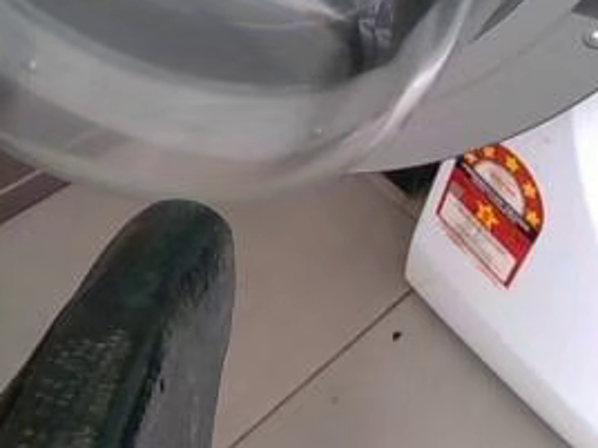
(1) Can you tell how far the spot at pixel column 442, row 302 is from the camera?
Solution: Roughly 27.2in from the viewpoint.
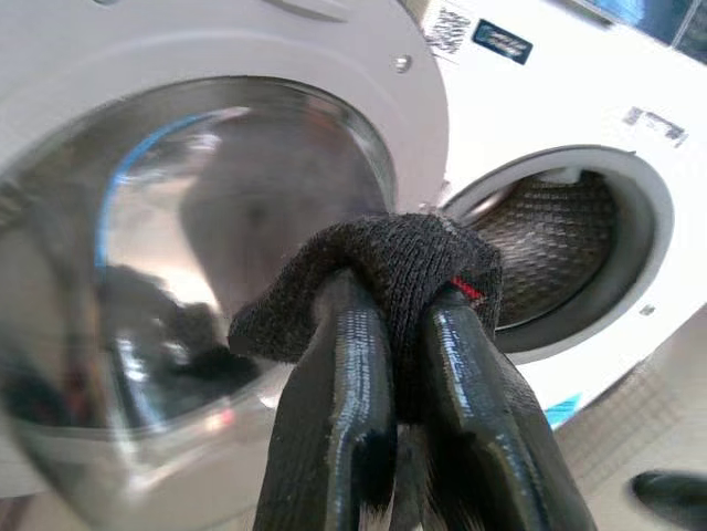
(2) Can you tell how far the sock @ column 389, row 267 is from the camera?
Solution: Roughly 3.1in from the viewpoint.
